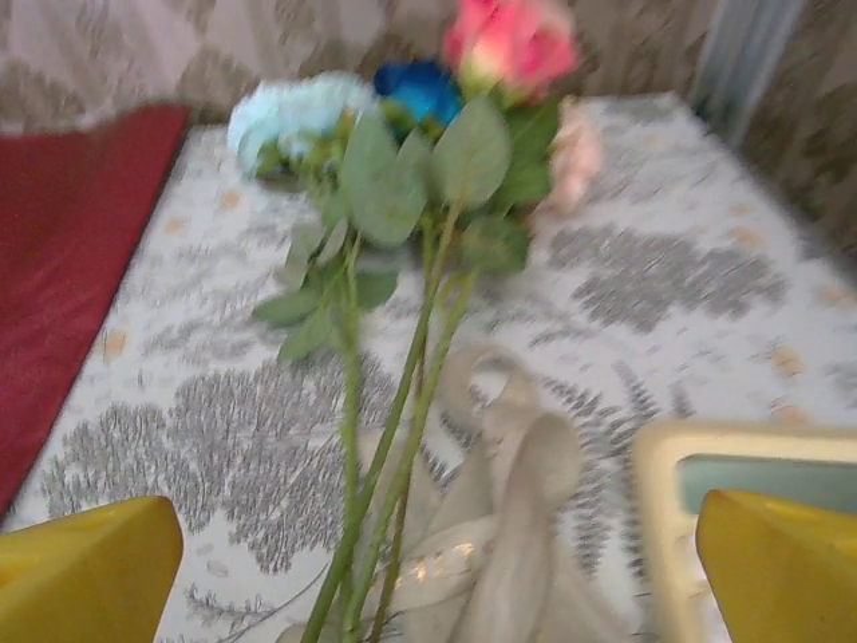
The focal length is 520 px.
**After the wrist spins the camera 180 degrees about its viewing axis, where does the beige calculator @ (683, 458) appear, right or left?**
Left

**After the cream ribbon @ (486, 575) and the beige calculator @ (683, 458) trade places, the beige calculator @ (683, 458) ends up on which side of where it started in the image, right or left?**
Left

